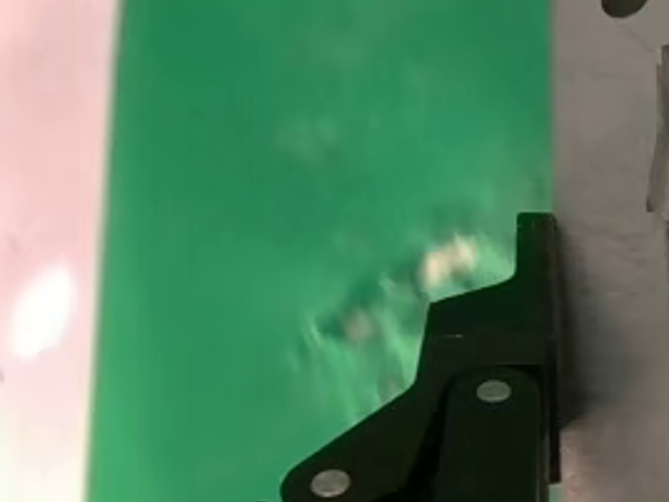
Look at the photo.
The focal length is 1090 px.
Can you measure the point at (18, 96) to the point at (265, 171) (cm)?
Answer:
about 36 cm
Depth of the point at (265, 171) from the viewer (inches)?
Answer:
about 10 in
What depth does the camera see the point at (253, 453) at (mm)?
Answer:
about 244 mm
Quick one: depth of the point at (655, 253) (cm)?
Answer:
about 15 cm
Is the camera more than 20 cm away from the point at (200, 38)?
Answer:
yes
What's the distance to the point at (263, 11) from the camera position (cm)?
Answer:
about 28 cm
